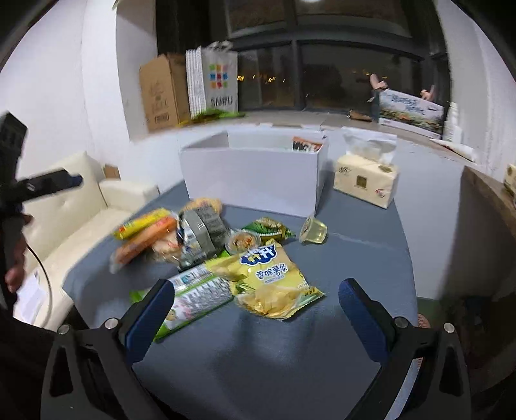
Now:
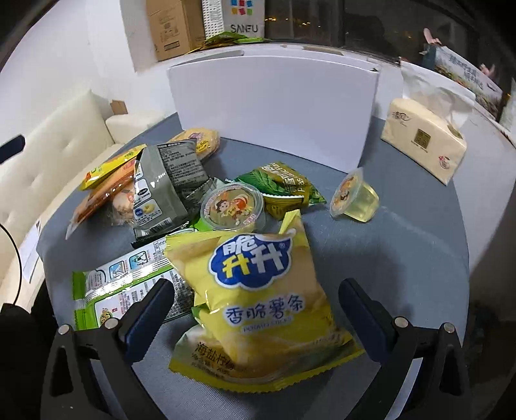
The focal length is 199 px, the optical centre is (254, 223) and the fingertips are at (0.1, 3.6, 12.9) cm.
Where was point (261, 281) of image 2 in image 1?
[267, 260]
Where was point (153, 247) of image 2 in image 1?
[196, 269]
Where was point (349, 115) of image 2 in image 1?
[302, 182]
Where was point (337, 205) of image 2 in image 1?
[302, 236]
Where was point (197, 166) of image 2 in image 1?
[219, 222]
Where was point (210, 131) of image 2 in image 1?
[215, 199]
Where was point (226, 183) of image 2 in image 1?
[237, 231]
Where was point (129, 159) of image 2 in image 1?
[159, 219]
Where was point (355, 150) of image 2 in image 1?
[310, 202]
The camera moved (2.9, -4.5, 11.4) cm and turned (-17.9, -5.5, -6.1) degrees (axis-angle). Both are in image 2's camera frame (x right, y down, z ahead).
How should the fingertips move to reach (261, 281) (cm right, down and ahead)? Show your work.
Same point in image 1: (267, 260)
Lens distortion: small
Corrected for the turn = (267, 260) rotated by (17.9, 5.5, 6.1) degrees = (286, 200)
Parallax in y = 200 - 281 = -81 px
Pixels from centre = 200 - 223 = -23 px
Depth = (focal length × move down - pixels from centre × move ahead) / parallax = (199 × (-4.5) - (-23) × 11.4) / (-81) = (-895.5 - (-262.2)) / (-81) = -633.3 / (-81) = 7.8 cm
Right of the camera = (x - centre x) × depth / focal length = (261 - 254) × 7.8 / 199 = 0.3 cm
Down from the camera = (y - centre y) × depth / focal length = (281 - 223) × 7.8 / 199 = 2.3 cm
Offset = (right, down, depth) - fingertips = (0.3, 2.3, 7.8) - (0.1, 3.6, 12.9) = (0.2, -1.3, -5.1) cm
Between the fingers? no
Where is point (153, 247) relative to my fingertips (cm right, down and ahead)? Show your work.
Same point in image 1: (196, 269)
Lens distortion: too large to triangulate
Estimated depth ≈ 14.4 cm
Right of the camera ≈ -8.1 cm
Down from the camera ≈ 1.9 cm
Offset = (right, down, depth) - fingertips = (-8.1, 1.9, 14.4) - (0.1, 3.6, 12.9) = (-8.2, -1.7, 1.5) cm
Between the fingers? no
